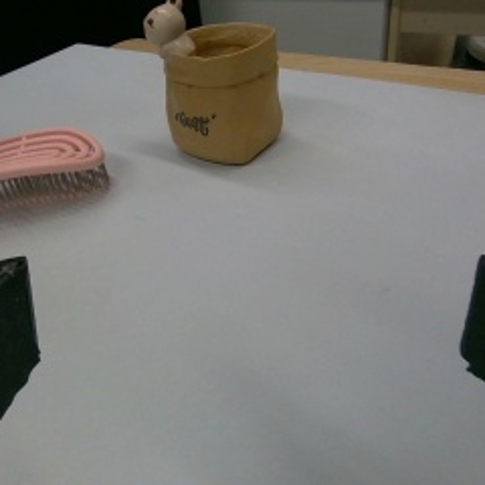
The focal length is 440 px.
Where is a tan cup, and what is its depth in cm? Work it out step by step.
Pixel: (225, 112)
Endpoints: (166, 92), (277, 92)
Apparent size = 277 - 166 = 111 px
Real size ≈ 7.6 cm
Distance = focal length × real size / apparent size = 440 × 7.6 / 111 = 30.1 cm
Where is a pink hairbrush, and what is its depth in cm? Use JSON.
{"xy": [39, 166], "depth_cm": 28.7}
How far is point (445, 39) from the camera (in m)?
1.640
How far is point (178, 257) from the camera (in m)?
0.246
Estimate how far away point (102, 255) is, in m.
0.260
